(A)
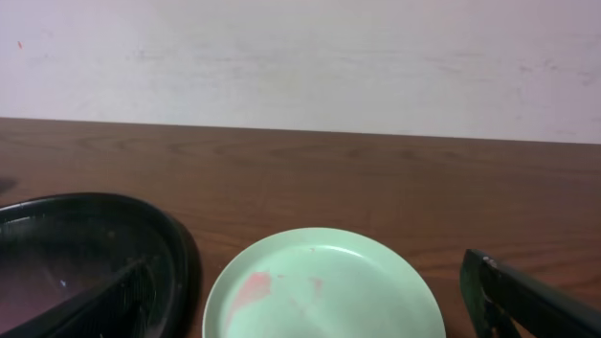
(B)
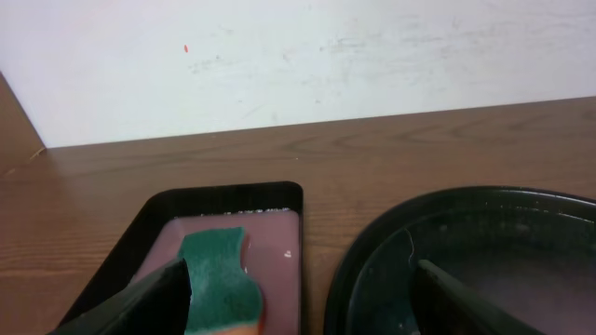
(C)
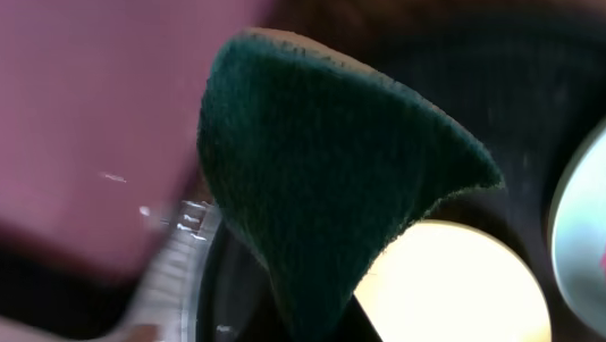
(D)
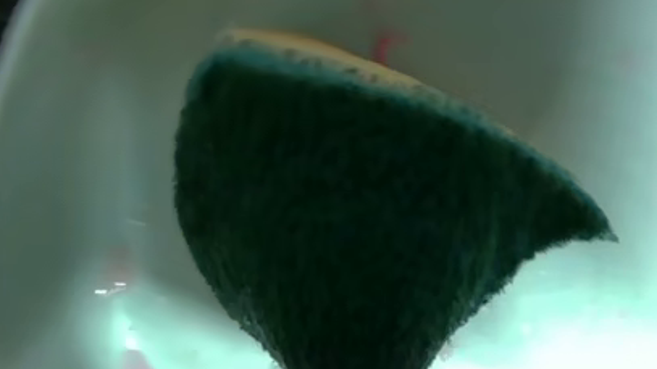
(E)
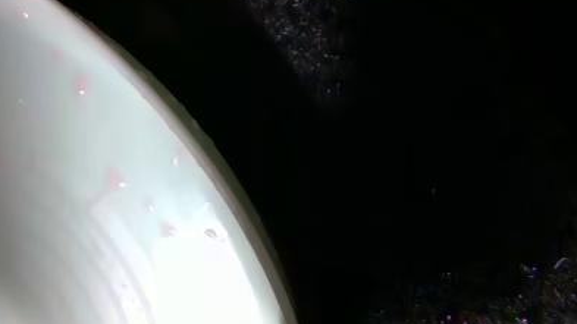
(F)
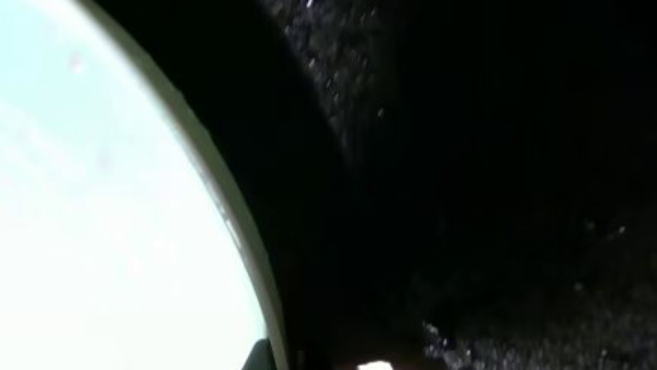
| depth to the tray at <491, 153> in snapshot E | 0.080m. |
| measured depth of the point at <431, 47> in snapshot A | 0.517m. |
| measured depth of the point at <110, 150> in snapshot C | 0.189m. |
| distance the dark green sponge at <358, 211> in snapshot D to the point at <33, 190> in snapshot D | 0.060m. |
